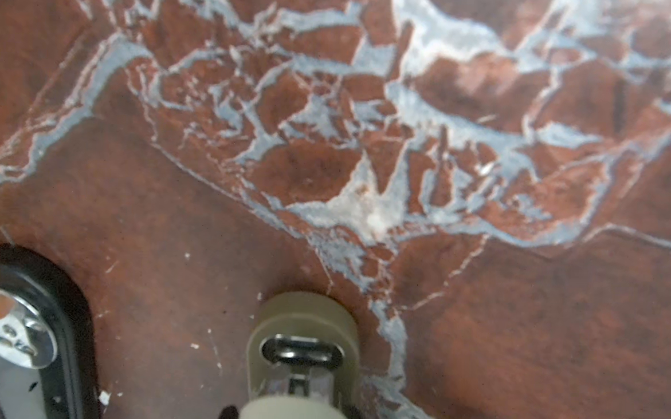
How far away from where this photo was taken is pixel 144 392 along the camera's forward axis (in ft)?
0.399

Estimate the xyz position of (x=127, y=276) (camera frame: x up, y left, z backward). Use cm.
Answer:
(-1.7, 5.7, -9.9)

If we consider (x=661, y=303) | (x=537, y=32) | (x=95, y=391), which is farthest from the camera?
(x=95, y=391)

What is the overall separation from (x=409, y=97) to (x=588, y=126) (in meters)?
0.030

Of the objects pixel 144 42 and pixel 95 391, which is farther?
pixel 95 391

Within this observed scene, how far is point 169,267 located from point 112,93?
0.137ft

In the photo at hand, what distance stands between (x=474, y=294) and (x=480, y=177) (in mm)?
27

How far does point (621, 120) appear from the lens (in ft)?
0.229

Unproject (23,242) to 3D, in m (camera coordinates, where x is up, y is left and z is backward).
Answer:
(-0.009, 0.086, -0.097)

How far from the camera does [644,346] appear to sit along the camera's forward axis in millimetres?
91

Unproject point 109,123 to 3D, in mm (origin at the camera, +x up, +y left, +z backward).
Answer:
(17, 49, -79)

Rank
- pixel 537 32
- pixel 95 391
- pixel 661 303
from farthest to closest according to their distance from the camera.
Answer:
pixel 95 391 > pixel 661 303 > pixel 537 32

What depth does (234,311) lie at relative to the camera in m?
0.100

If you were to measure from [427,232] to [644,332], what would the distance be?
0.164 ft

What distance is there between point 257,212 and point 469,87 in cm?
4.8

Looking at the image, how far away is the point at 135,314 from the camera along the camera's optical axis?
0.105 meters

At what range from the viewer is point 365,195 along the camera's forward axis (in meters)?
0.081

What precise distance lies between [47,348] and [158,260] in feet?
0.146

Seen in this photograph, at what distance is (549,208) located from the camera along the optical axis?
78 mm

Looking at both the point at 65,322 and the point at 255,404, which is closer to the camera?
the point at 255,404

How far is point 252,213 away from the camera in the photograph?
0.085 metres

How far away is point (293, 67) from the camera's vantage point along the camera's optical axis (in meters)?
0.070

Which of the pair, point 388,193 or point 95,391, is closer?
point 388,193
